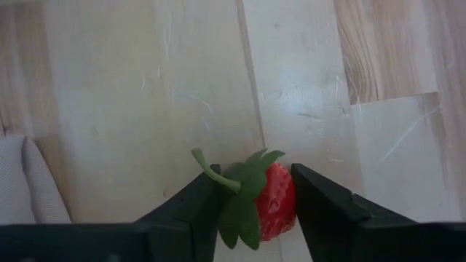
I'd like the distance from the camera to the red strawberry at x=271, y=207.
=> Maybe 0.090 m.
